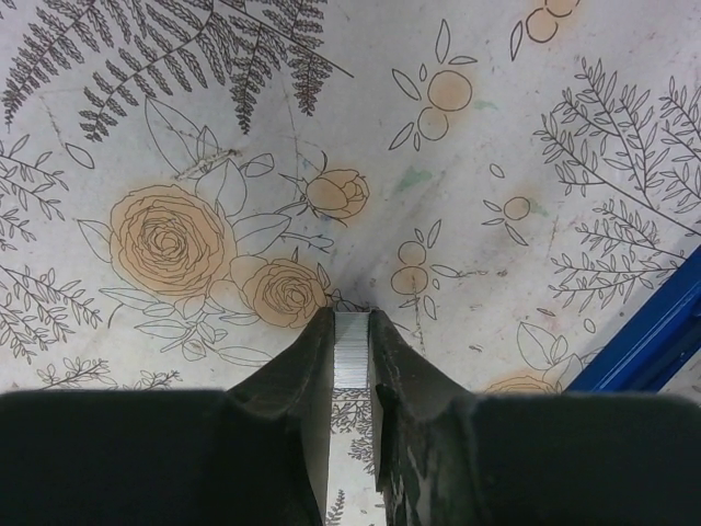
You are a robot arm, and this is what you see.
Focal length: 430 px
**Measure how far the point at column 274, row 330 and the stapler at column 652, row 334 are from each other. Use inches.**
Approx. 5.3 in.

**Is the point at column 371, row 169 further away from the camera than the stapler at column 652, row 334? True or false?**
False.

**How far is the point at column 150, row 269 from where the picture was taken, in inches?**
Approx. 5.6 in.

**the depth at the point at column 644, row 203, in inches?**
Approx. 5.4 in.

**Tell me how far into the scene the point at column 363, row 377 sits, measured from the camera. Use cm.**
Approx. 15.9 cm.

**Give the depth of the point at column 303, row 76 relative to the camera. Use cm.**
Approx. 11.9 cm.

